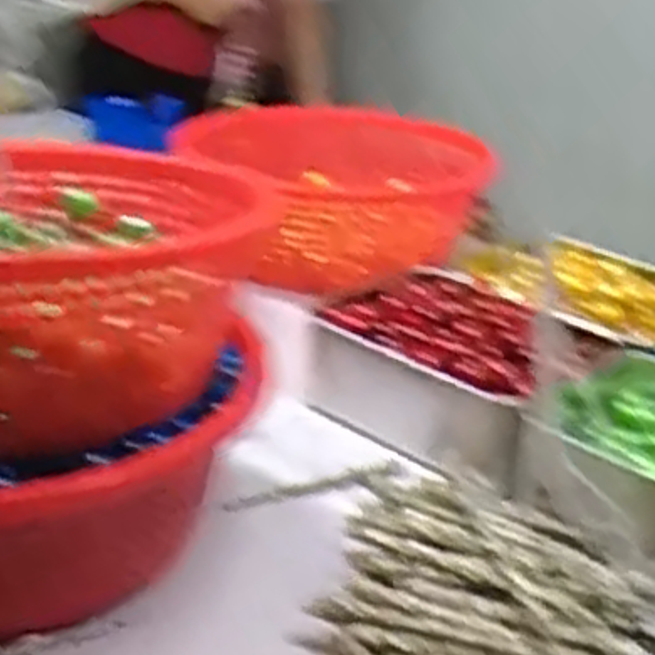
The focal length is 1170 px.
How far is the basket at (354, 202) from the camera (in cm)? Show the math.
Opposite edges: (169, 148), (489, 148)
True span ≈ 36.0 cm
Apparent span = 489 − 169 = 320 px
Distance from the camera = focal length × true span ÷ apparent span = 1170 × 36.0 ÷ 320 = 131.6 cm
